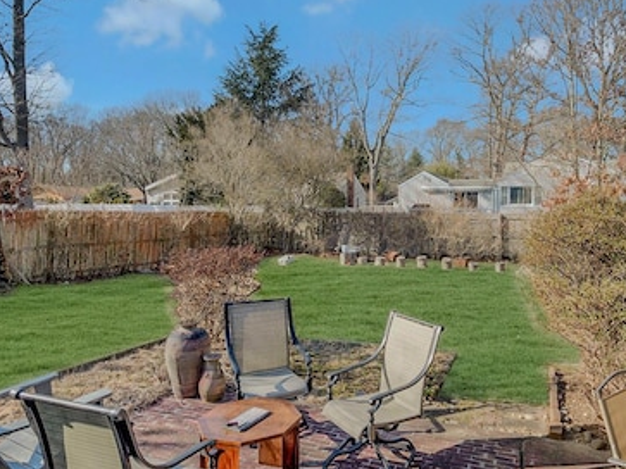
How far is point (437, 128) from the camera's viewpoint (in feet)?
144

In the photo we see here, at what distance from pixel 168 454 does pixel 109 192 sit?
80.1ft

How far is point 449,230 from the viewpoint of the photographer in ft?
56.0

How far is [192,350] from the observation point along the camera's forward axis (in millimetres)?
5337

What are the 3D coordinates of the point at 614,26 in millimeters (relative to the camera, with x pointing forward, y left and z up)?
(15692, -9798, 6755)

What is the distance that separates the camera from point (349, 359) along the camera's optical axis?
664 cm

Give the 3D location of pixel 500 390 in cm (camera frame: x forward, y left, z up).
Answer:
(541, -202, -166)

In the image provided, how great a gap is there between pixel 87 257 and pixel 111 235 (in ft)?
2.98

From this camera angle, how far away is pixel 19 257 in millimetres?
12545

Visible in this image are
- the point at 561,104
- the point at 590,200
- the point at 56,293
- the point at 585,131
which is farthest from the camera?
the point at 561,104

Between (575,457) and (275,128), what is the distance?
1019 inches

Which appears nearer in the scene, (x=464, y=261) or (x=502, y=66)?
(x=464, y=261)

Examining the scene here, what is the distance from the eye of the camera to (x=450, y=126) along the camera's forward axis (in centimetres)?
4249

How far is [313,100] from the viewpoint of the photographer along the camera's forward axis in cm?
3178

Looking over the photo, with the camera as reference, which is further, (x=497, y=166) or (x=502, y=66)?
(x=497, y=166)

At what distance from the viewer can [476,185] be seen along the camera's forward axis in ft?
110

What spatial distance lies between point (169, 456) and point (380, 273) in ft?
34.6

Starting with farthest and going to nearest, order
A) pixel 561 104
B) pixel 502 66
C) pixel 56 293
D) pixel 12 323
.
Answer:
pixel 502 66
pixel 561 104
pixel 56 293
pixel 12 323

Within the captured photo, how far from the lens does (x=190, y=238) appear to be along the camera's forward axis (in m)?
17.1

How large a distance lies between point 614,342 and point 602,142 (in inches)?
491

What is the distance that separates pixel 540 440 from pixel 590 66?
15.9 metres

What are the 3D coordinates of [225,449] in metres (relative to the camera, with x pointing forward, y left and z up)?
(3.36, 0.52, -1.32)

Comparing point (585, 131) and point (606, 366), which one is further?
point (585, 131)
